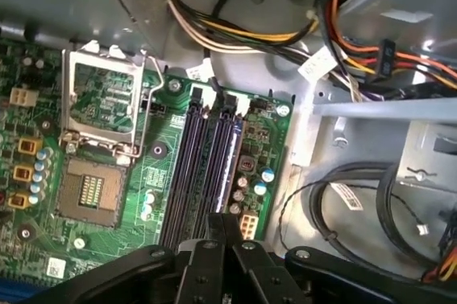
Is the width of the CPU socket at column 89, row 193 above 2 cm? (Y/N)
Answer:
Y
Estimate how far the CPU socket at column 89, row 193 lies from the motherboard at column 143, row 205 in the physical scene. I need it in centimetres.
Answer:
3.6 cm
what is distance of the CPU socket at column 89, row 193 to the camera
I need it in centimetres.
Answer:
21.0 cm
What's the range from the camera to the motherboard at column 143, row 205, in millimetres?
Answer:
209 mm
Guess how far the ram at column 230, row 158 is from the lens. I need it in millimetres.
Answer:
201 mm
